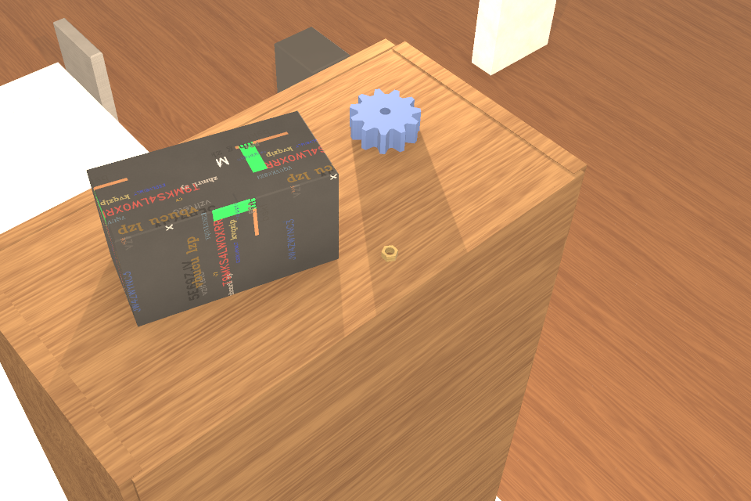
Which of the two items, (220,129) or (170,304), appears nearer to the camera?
(170,304)

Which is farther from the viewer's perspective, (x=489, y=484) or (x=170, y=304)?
(x=489, y=484)

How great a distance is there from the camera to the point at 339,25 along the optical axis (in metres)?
3.333

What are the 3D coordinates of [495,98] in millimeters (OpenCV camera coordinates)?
(406, -514, 3077)

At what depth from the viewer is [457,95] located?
2.330 ft

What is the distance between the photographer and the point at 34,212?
4.661 feet

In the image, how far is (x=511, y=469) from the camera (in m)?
2.156

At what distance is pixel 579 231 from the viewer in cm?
267.7

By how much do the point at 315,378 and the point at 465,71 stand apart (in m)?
2.727

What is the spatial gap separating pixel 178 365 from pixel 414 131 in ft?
0.808

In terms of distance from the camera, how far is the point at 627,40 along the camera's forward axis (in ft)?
10.894

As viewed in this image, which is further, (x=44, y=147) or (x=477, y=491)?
(x=44, y=147)

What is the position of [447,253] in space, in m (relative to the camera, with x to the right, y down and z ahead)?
(0.048, 0.002, 0.601)

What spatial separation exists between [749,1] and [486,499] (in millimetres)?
3086

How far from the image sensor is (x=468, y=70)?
3174 millimetres

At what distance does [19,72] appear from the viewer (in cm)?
309.9

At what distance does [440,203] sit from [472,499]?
45.6 cm
